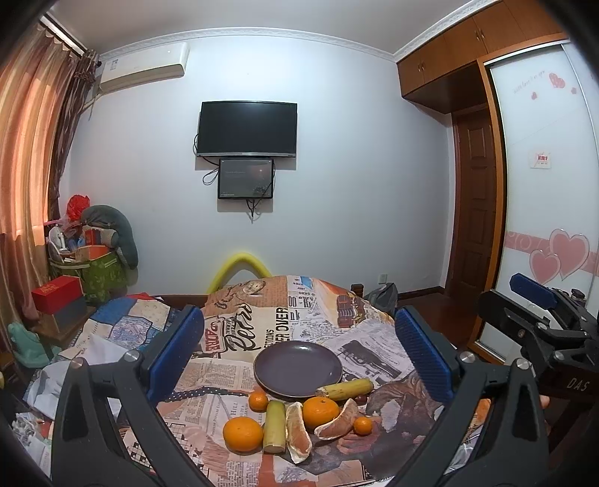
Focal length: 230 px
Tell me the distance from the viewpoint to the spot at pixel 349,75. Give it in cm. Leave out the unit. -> 164
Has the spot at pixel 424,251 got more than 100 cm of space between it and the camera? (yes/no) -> Yes.
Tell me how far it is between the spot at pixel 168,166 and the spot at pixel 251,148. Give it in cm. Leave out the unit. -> 65
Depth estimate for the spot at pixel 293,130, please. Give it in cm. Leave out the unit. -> 157
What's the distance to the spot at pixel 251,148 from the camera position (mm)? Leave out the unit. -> 1516
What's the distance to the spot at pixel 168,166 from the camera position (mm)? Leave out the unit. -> 1457
